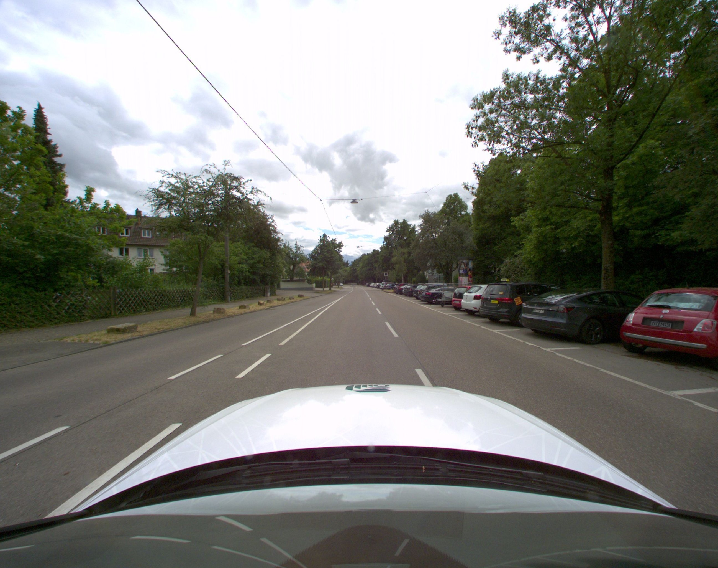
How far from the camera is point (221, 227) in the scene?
1227 cm

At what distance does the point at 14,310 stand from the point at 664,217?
27.1 m

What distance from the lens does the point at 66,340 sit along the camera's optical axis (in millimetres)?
7356

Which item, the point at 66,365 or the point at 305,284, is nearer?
the point at 66,365

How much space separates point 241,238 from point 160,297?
39.9 feet

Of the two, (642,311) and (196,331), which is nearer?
(642,311)

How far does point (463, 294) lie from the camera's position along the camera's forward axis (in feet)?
44.1

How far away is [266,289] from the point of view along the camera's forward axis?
1106 inches

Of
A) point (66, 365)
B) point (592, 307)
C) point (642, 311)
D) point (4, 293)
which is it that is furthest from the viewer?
point (4, 293)

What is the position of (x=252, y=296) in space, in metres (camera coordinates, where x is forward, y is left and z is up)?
(25.31, 10.53, -1.33)

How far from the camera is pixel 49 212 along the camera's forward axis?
30.6ft

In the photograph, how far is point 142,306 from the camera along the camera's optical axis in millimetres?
13077

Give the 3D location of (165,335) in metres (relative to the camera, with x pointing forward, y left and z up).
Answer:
(8.52, 6.29, -1.66)

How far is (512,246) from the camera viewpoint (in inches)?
1134

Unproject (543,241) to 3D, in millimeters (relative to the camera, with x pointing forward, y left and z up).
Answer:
(18049, -12083, 2738)

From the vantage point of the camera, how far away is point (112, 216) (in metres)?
15.0

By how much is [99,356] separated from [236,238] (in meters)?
22.1

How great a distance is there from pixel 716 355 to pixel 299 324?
10.5m

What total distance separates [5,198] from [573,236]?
2552 cm

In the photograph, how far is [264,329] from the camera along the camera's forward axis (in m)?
9.41

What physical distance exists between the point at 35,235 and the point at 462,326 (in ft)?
49.3

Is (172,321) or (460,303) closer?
(172,321)

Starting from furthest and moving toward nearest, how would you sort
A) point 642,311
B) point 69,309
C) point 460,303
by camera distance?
1. point 460,303
2. point 69,309
3. point 642,311
